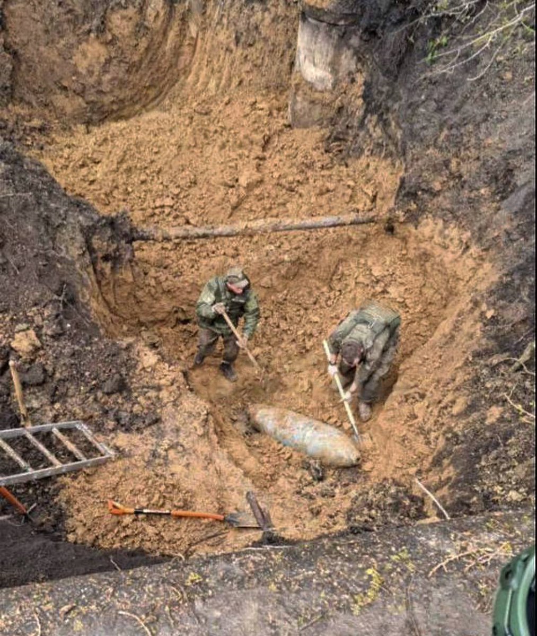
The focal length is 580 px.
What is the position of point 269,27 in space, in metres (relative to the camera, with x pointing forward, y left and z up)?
(9.57, -0.01, 4.77)

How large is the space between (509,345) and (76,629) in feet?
16.2

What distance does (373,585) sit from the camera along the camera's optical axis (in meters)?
4.05

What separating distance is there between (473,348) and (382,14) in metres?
4.90

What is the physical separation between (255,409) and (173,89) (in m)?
6.38

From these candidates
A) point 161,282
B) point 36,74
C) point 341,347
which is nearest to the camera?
point 341,347

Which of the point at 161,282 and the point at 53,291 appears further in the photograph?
the point at 161,282

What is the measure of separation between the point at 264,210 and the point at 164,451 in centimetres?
465

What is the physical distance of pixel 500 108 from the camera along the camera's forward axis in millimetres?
7598

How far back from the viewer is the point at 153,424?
6.25 metres

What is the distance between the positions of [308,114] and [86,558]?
24.7 ft

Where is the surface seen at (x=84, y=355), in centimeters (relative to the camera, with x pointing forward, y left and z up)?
(648, 204, -41)

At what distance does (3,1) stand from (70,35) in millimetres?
1076

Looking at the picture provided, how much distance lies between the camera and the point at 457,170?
7.96m

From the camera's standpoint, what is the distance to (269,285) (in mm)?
8594

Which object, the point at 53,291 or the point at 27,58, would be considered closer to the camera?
the point at 53,291

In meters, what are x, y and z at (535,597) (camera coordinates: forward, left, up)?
(2.42, -1.11, -1.16)

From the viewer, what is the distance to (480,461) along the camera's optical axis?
5.52 meters

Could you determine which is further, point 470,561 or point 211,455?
point 211,455

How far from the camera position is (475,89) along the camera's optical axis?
25.7 feet

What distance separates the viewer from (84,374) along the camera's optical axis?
6359mm

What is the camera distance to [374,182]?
9.08m

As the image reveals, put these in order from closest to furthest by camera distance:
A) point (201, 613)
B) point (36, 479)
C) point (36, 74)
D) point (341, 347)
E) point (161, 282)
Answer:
point (201, 613) < point (36, 479) < point (341, 347) < point (161, 282) < point (36, 74)
